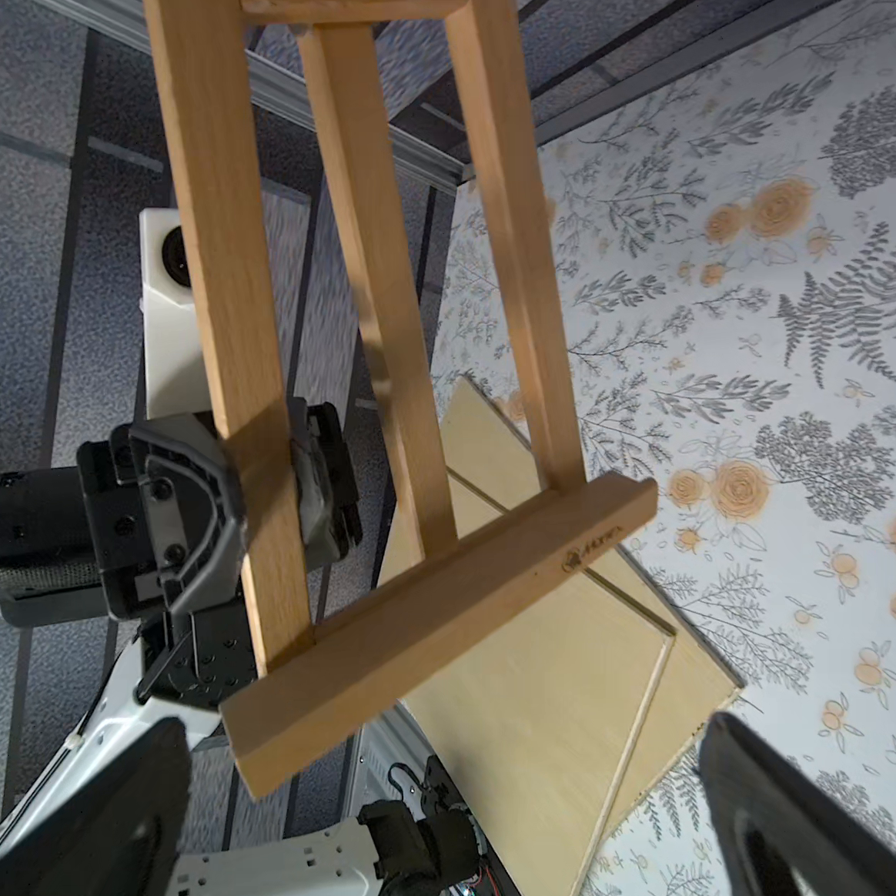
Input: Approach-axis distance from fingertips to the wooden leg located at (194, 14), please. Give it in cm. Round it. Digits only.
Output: 8
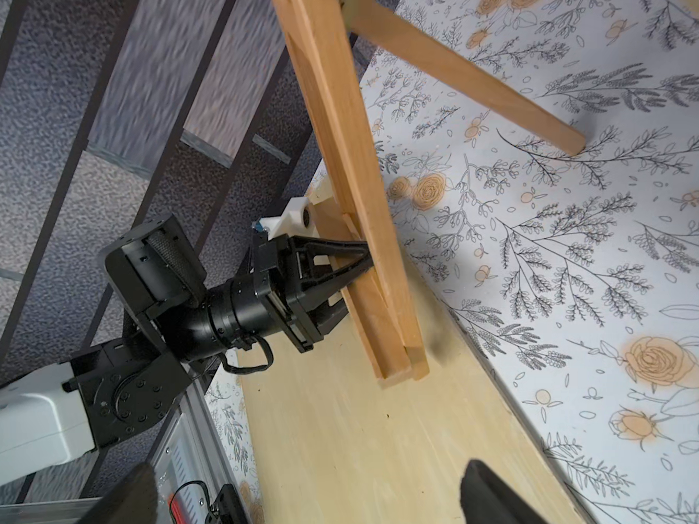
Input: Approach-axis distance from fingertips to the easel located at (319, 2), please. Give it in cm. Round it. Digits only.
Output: 10
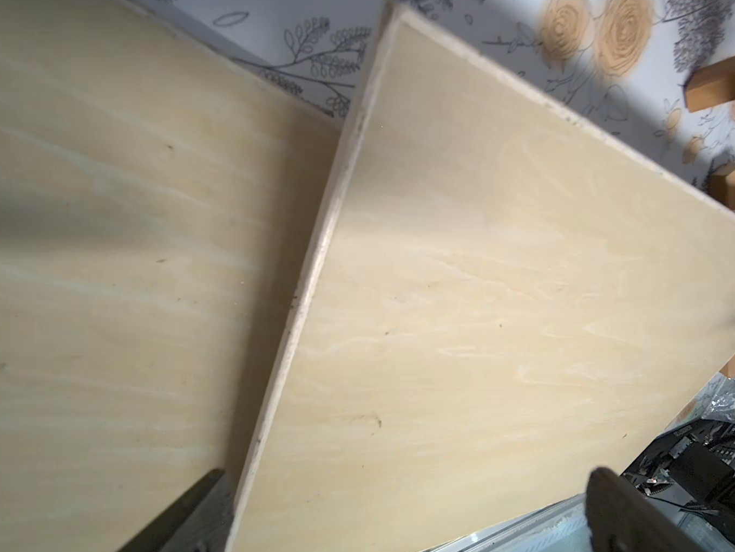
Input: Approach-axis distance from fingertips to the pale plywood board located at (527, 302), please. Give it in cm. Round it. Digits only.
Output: 8
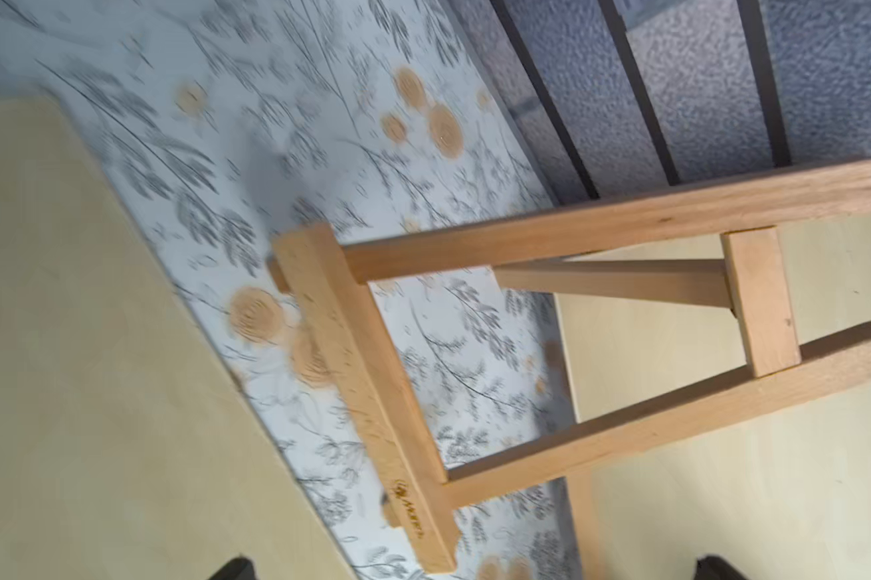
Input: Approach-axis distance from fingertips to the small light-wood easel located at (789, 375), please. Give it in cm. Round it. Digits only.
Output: 9
